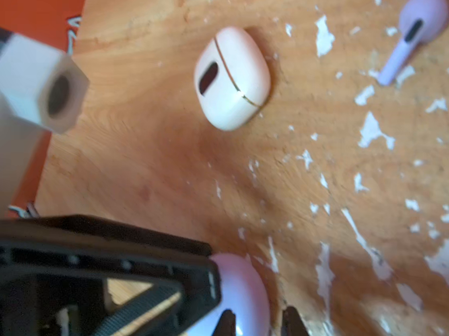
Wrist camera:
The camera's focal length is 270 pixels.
**Question:** With the gripper fingers opening to 0.018 m, is the cream charging case @ (232, 78) too wide to fit between them?
(A) Yes
(B) No
**Answer:** (A)

**Question:** right or left: where does the lavender earbud @ (425, 10) have to go to get to the cream charging case @ (232, 78)?
(A) left
(B) right
**Answer:** (A)

**Question:** If the gripper picked up the lavender earbud @ (425, 10), would it bring it closer to the camera or farther from the camera to place it at the cream charging case @ (232, 78)?
(A) closer
(B) farther
**Answer:** (B)

